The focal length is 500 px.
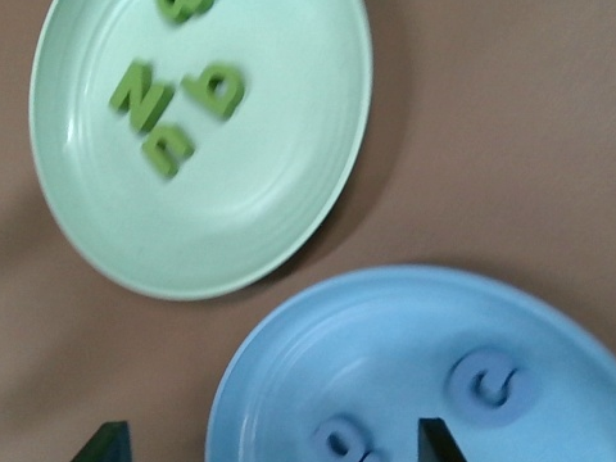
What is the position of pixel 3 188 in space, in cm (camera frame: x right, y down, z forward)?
(-20.9, -2.9, 34.0)

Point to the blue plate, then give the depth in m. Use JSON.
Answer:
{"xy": [589, 361], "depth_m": 0.190}

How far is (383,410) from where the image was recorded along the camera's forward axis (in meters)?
0.234

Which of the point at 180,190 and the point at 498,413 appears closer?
the point at 498,413

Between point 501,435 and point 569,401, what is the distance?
3.3 centimetres

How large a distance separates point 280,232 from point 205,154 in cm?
6.8

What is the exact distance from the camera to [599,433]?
19.7cm

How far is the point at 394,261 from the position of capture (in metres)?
0.236

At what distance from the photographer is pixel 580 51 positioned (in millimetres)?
206

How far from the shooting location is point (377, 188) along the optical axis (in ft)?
0.784

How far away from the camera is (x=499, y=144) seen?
0.716 ft

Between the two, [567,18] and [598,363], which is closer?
[598,363]

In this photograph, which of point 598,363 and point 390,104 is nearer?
point 598,363

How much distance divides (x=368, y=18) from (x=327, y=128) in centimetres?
5.7

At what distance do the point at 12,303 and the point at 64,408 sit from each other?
0.082 metres

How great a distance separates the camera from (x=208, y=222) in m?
0.269

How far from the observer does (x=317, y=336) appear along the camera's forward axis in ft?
0.791

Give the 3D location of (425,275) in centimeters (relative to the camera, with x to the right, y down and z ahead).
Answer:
(4.9, 1.8, 20.5)
